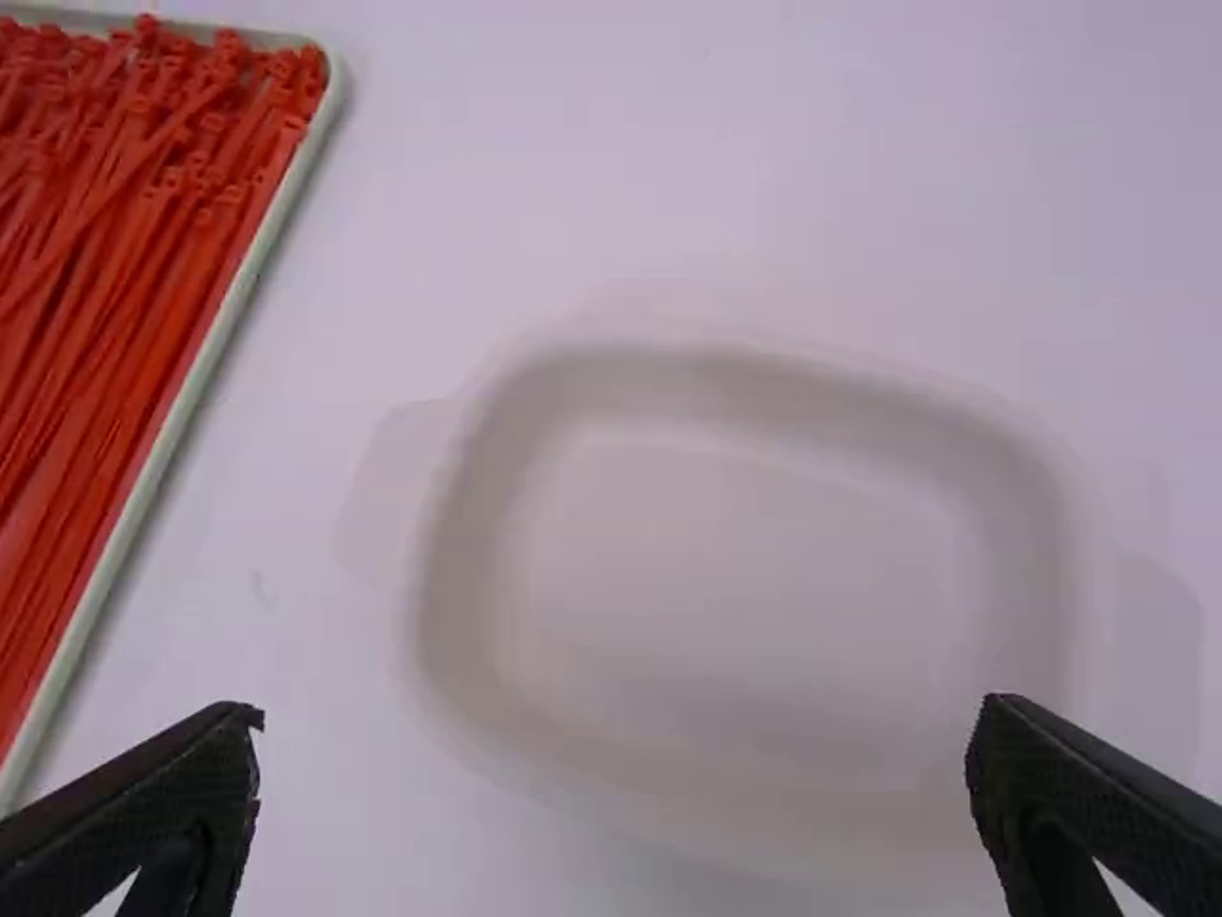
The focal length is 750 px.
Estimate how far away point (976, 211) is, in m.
0.284
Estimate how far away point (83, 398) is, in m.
0.291
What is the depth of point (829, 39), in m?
0.322
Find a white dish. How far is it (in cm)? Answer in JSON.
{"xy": [736, 577], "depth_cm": 24.8}
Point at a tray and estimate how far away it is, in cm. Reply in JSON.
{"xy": [222, 335], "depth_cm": 30.0}
